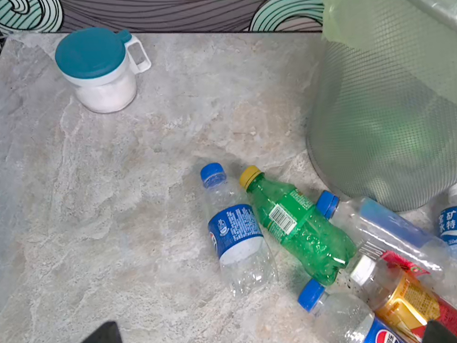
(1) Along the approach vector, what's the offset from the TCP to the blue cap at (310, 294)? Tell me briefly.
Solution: 17.4 centimeters ahead.
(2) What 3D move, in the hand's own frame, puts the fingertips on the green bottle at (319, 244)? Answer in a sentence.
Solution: Go 5.7 centimeters to the right, 15.1 centimeters down and 20.7 centimeters forward.
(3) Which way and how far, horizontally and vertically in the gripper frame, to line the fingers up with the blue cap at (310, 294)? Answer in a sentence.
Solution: The alignment correction needed for the blue cap at (310, 294) in the gripper frame is 4.5 centimeters to the right and 18.6 centimeters down.
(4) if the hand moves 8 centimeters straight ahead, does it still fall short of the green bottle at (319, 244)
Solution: yes
